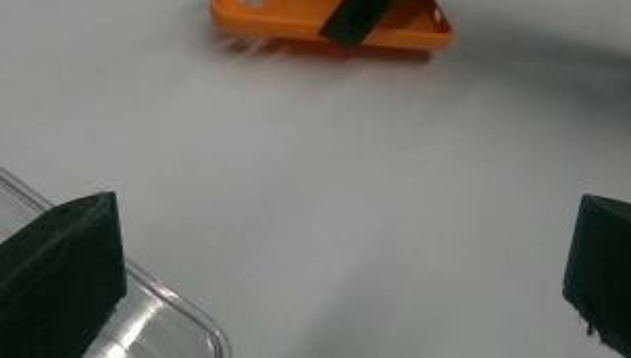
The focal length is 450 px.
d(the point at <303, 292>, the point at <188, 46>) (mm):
175
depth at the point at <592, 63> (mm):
349
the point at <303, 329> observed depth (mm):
179
